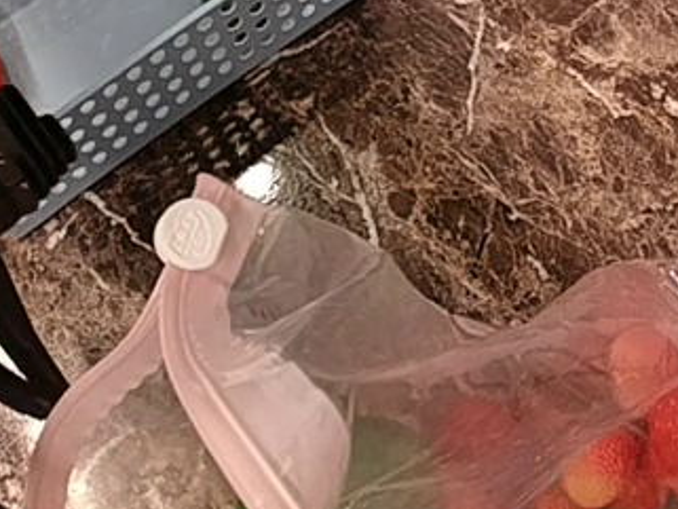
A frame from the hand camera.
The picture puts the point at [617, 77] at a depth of forty centimetres.
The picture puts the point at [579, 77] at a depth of forty centimetres.
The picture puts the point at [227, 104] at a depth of forty-two centimetres.
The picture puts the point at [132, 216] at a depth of forty-one centimetres.
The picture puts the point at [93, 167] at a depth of forty centimetres.
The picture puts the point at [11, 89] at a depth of fourteen centimetres.
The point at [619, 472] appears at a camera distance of twenty-eight centimetres.
